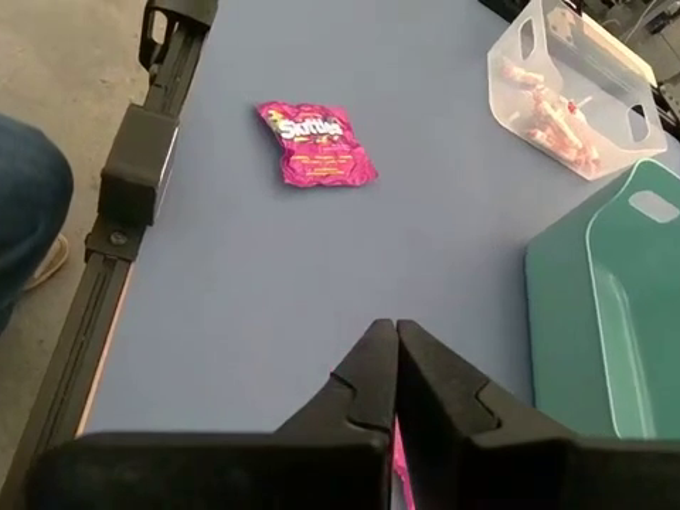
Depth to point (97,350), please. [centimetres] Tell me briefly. Point (97,350) is at a depth of 22.4 cm.
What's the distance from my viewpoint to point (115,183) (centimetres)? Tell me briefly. Measured from the camera, point (115,183) is 21.6 cm away.
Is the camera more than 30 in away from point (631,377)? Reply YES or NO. NO
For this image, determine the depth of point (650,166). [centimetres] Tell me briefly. The distance from the camera to point (650,166) is 35.2 cm.
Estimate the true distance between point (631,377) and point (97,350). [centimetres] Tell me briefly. The Euclidean distance from point (631,377) to point (97,350) measures 44.9 cm.
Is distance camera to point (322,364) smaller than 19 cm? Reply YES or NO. NO
